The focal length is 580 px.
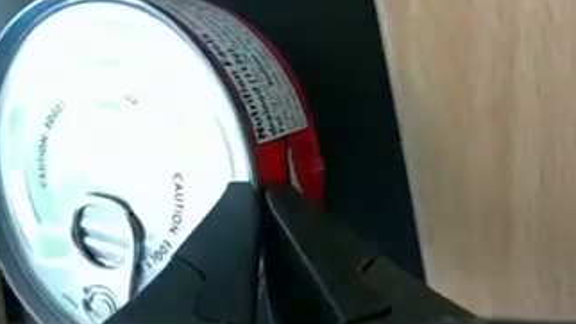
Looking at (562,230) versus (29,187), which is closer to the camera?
(562,230)

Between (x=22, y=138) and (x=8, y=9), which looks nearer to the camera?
(x=22, y=138)

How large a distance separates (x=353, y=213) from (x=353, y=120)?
1.00 inches

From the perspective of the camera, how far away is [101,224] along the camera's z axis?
0.12 m

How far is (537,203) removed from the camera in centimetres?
10.9

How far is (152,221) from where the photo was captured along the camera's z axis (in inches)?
4.69

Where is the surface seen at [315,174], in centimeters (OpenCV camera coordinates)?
(0.5, 0.2, 12.5)

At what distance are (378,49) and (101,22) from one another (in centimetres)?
7.2

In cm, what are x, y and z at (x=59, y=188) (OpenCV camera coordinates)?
(-5.2, 0.6, 12.8)

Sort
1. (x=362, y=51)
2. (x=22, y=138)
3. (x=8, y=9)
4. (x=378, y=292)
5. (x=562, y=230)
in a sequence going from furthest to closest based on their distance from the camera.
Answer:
1. (x=8, y=9)
2. (x=362, y=51)
3. (x=22, y=138)
4. (x=562, y=230)
5. (x=378, y=292)

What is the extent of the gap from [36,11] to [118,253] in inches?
2.23

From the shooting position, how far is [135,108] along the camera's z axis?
0.12m

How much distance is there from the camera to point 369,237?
0.16 metres

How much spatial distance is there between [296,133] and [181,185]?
0.085ft

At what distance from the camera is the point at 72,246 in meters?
0.13

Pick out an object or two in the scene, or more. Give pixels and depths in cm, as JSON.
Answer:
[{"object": "red label", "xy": [292, 160], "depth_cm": 11.8}]

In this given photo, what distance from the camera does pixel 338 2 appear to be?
6.11 inches

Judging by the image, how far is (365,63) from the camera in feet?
0.51
